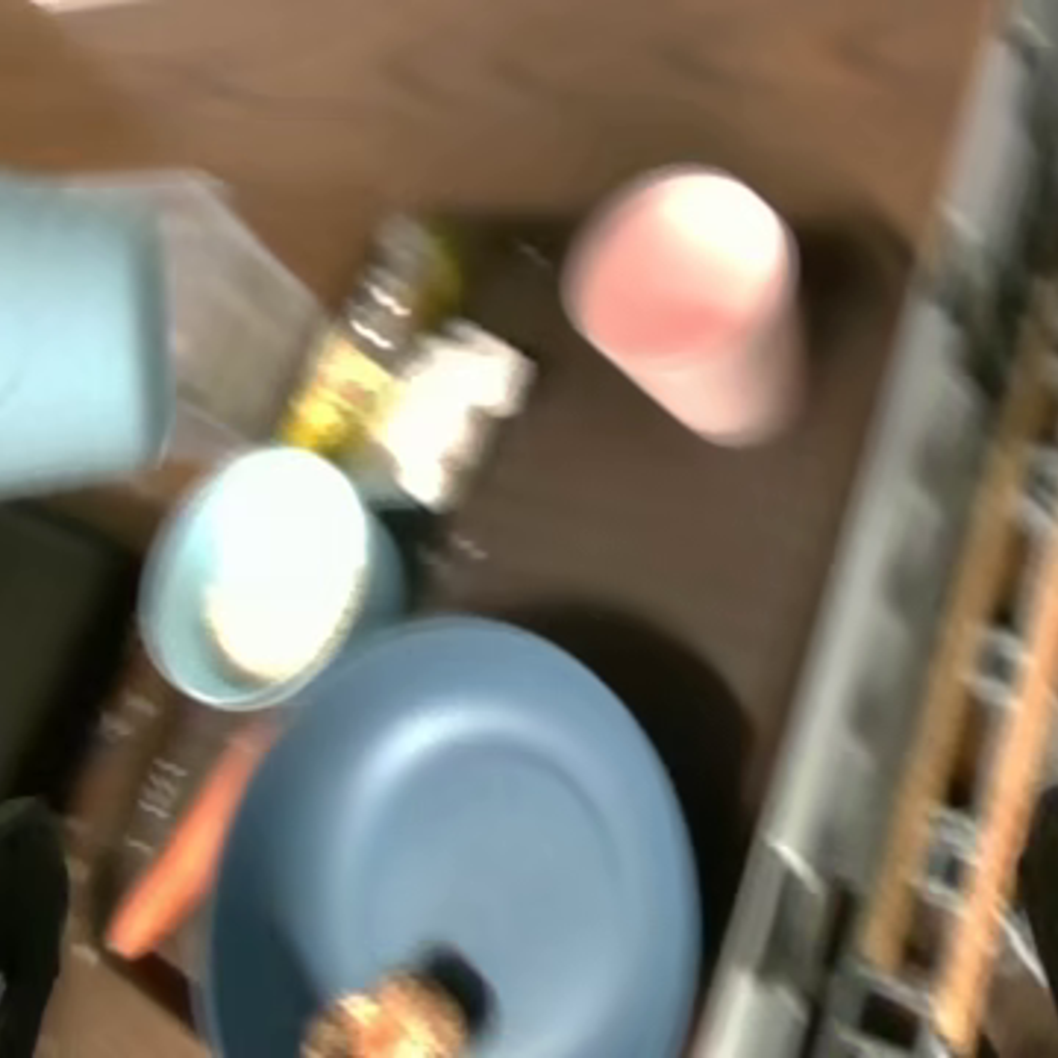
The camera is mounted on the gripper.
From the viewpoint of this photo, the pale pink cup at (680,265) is 0.364 m away.
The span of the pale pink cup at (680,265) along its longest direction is 0.106 m.
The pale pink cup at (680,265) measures 0.072 m across.
